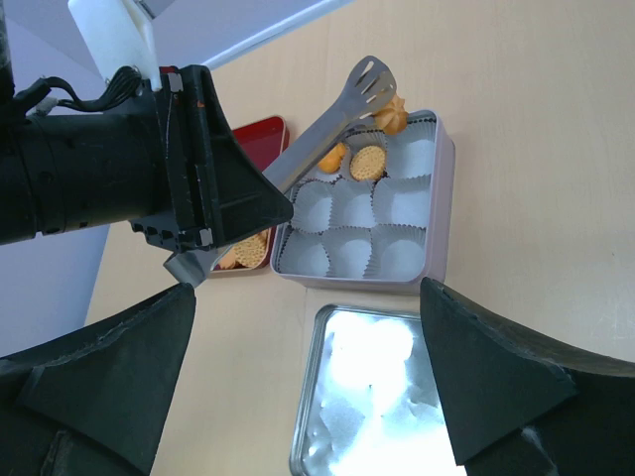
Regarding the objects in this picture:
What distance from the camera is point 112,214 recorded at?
194 mm

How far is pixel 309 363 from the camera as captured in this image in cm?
43.9

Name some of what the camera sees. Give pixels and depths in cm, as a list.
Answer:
- tin (357, 282): 38.5 cm
- orange cookie (394, 109): 36.3 cm

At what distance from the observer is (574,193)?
0.349 meters

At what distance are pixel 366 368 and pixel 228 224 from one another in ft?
0.786

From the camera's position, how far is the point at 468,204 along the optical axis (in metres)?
0.400

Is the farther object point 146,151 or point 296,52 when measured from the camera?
point 296,52

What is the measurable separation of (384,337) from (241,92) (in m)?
0.500

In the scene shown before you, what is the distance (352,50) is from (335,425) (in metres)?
0.496

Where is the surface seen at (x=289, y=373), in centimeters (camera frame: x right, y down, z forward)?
(-3.5, 15.3, 45.1)

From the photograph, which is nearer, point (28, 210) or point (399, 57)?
point (28, 210)

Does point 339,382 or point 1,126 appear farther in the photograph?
point 339,382

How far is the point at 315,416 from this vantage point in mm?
416

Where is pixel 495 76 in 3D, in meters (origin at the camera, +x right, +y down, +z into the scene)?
(0.194, -0.180, 0.427)

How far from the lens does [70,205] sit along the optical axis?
6.89 inches

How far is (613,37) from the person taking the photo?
14.70 inches

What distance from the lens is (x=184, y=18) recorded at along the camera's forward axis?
2.295ft

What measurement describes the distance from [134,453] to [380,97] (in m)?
0.317
